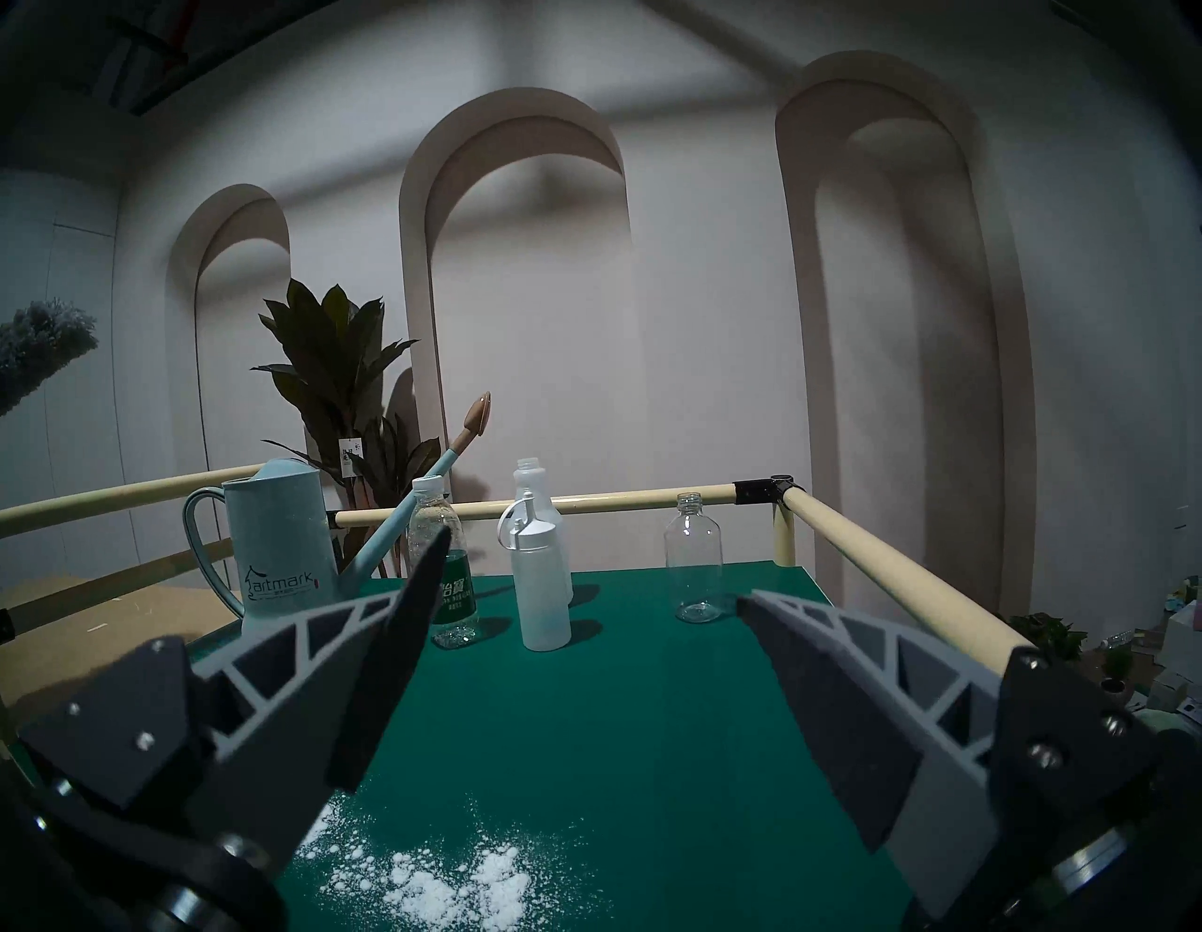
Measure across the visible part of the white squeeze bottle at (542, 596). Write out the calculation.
Physical size ~ 15.7 cm
Edges: (519, 500), (555, 648)
Apparent size = sqrt((555 - 519)**2 + (648 - 500)**2) = 152 px
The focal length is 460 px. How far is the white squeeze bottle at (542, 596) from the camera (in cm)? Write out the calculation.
Distance from the camera = focal length * physical size / apparent size = 460 * 15.7 / 152 = 47.5 cm
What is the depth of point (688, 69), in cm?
133.6
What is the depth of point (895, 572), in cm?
27.0
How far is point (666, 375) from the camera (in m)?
1.455
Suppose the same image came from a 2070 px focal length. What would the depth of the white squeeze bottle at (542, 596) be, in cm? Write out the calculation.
Distance from the camera = focal length * physical size / apparent size = 2070 * 15.7 / 152 = 213.8 cm
